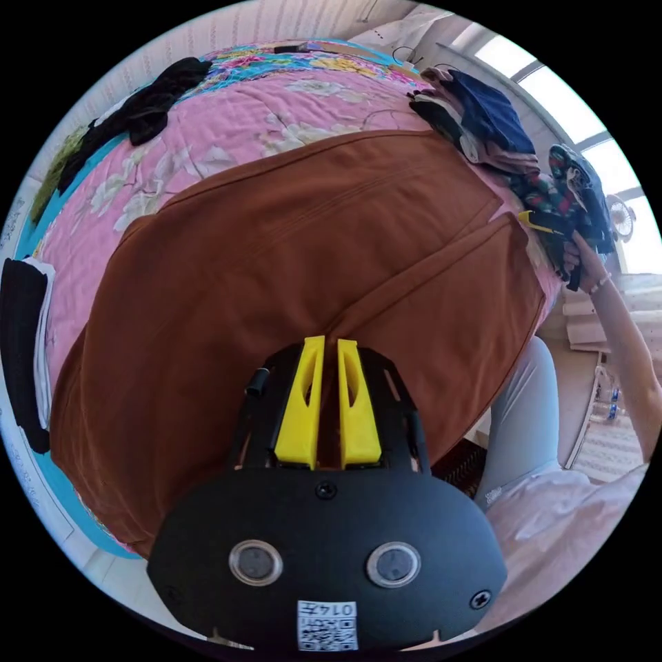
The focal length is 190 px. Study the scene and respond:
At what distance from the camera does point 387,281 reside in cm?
17.8

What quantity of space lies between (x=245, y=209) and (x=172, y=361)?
15.7cm

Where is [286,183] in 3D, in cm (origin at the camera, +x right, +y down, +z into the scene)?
(-5.0, -16.3, 16.4)

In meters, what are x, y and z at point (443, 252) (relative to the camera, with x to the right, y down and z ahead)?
(0.128, -0.100, 0.192)

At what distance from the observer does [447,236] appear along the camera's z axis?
0.195 meters

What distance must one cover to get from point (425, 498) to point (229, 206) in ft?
0.804

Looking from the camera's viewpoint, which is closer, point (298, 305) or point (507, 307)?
point (298, 305)

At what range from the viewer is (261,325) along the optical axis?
0.155 meters

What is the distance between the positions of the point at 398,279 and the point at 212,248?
18.0 cm

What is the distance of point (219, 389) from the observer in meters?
0.143

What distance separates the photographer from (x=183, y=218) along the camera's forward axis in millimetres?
132

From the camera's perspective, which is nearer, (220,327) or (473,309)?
(220,327)

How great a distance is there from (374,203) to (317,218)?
0.069 metres

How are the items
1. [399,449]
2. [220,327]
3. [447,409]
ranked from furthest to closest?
[447,409], [220,327], [399,449]

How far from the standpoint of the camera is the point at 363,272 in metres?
0.175

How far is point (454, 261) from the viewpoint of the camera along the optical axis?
19.4cm

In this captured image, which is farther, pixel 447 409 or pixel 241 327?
pixel 447 409

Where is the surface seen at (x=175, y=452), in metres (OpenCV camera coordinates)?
(-0.148, 0.106, 0.125)

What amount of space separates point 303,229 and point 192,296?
118 mm

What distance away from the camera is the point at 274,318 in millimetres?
158

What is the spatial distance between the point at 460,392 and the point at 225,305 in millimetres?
267

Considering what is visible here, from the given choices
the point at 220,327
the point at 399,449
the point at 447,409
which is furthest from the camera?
the point at 447,409

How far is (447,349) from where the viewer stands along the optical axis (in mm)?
195
